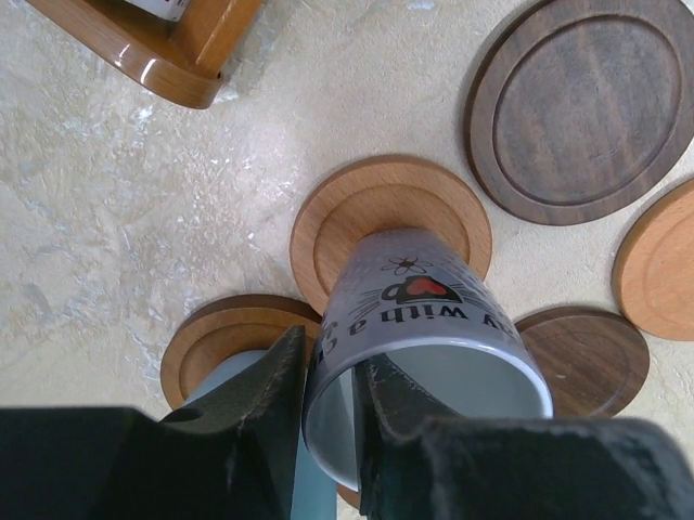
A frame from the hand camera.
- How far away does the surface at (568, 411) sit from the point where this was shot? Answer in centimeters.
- Somewhere near 23.7 centimeters.
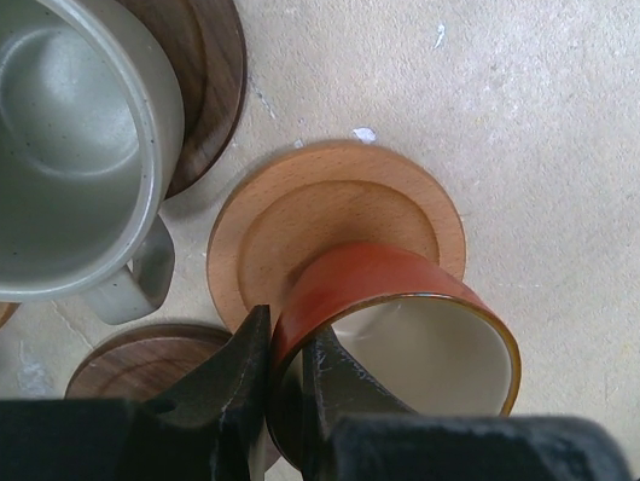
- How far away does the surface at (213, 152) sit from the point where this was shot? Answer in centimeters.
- Somewhere near 14.3 centimeters.
